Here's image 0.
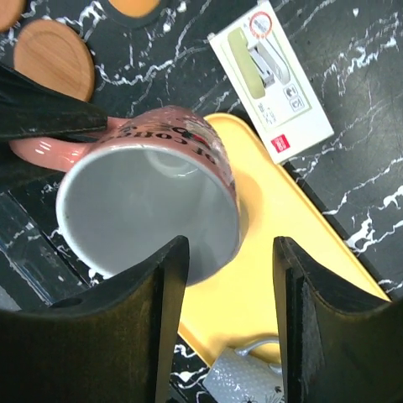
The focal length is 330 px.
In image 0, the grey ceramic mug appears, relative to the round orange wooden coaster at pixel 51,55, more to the right.
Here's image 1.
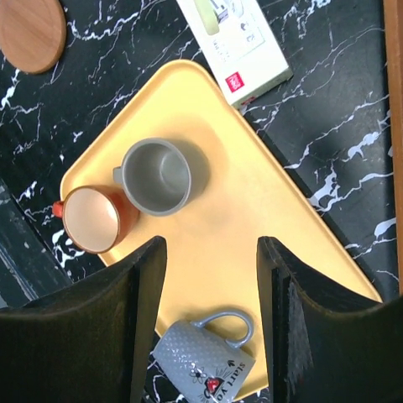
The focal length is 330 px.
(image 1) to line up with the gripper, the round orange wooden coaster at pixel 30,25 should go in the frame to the right.
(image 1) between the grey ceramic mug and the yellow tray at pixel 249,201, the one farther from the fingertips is the grey ceramic mug.
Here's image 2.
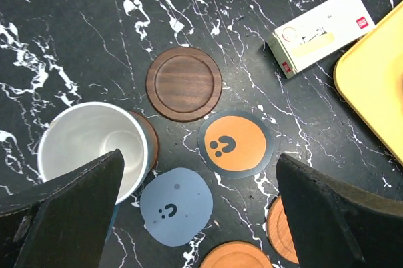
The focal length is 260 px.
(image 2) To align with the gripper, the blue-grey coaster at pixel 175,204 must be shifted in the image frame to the right.
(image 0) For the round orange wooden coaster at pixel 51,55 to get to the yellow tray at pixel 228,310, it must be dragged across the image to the right.
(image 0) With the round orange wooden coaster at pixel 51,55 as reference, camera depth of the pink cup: closer.
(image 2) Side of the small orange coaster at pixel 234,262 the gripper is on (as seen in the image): left
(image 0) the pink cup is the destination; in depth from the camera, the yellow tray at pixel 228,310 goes closer
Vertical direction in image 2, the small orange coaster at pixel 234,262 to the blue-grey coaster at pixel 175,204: up.
